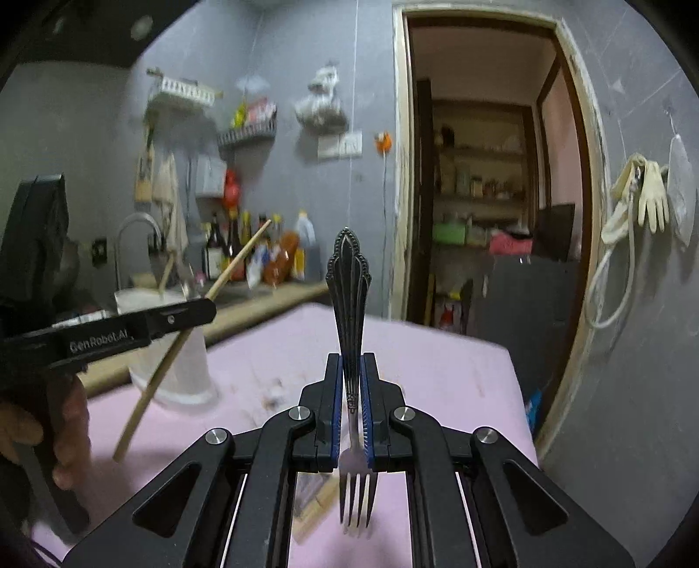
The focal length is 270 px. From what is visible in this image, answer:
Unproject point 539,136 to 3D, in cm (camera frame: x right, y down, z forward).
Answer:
(144.0, -115.8, 136.6)

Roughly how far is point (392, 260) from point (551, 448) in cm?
103.4

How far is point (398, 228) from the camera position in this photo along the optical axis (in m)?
0.86

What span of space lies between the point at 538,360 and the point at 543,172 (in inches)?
52.61

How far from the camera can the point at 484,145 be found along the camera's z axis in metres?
1.70

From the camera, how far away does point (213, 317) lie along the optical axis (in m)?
0.17

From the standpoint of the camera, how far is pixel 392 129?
2.573 ft

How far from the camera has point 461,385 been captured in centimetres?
33.6

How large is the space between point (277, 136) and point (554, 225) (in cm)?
142.1

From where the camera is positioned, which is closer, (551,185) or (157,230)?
(157,230)

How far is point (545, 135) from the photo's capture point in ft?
4.18

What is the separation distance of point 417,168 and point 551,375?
1.18m

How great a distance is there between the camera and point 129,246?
2.255 ft

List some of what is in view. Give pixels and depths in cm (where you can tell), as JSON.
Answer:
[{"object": "holder", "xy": [175, 372]}, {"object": "metal fork", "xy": [347, 289], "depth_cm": 11.4}]

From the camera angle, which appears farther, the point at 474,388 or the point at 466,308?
the point at 466,308

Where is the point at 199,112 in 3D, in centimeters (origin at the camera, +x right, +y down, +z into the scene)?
(-60.8, -73.9, 80.3)

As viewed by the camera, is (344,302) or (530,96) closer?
(344,302)

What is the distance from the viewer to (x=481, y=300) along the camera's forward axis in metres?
1.25
